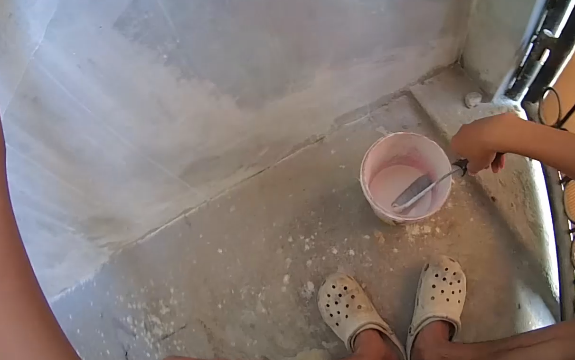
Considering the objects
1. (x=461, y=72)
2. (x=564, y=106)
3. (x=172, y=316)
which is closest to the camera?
(x=564, y=106)

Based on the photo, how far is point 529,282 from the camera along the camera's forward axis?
481mm

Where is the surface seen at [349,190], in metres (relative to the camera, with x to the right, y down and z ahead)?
(0.145, 0.026, 0.676)

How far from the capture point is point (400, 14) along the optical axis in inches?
17.97

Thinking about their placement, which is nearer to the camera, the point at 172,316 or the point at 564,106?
the point at 564,106

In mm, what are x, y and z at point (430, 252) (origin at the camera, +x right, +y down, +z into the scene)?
(311, 168, 585)

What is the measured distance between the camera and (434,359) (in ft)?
1.383

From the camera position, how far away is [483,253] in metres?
0.548

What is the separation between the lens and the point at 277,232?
0.700 metres

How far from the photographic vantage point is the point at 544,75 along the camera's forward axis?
0.430 meters

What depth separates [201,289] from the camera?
2.338 ft

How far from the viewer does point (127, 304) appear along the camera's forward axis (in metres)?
0.769

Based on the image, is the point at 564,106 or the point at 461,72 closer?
the point at 564,106

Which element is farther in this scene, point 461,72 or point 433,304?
point 461,72

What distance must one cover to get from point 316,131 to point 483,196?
432 mm

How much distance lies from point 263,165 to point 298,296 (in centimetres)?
33.0

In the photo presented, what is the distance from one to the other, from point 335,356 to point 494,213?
49.6 centimetres

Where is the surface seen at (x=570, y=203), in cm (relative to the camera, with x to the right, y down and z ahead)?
(57.9, 6.8, 39.6)

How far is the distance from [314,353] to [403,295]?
0.248 meters

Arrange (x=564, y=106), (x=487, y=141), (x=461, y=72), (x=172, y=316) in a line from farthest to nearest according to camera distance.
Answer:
(x=172, y=316) → (x=461, y=72) → (x=564, y=106) → (x=487, y=141)

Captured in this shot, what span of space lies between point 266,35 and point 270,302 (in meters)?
0.564

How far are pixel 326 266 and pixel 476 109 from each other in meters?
0.537

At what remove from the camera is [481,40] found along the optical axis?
0.521 metres
